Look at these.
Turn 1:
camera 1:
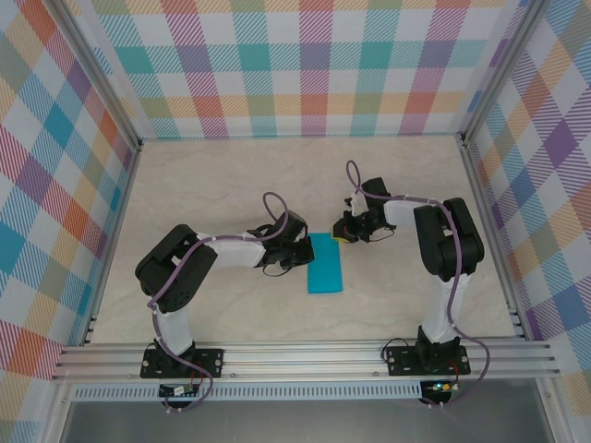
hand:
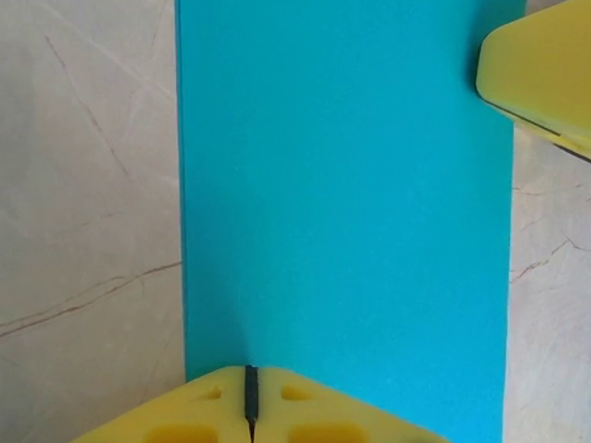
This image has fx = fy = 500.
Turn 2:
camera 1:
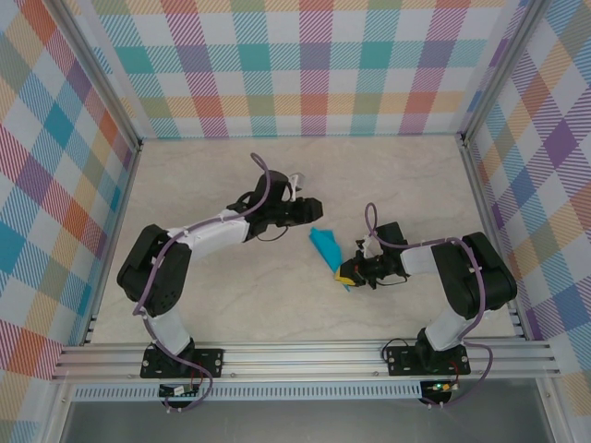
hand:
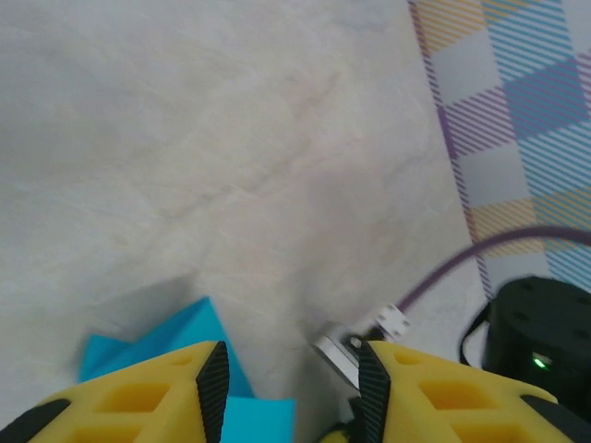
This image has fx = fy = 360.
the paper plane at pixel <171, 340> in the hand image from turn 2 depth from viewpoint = 17.3 cm
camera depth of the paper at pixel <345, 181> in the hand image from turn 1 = 10.1 cm
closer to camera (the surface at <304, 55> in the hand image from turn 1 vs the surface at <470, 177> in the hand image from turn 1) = The surface at <304, 55> in the hand image from turn 1
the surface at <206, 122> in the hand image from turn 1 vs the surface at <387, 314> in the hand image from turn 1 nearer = The surface at <206, 122> in the hand image from turn 1
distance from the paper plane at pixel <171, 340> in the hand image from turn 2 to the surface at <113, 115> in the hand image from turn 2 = 12.5 cm
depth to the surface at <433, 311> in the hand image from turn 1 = 12.8 cm
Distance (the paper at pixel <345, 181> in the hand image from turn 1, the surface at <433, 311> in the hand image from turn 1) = 4.7 cm
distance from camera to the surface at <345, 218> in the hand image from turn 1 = 10.3 cm
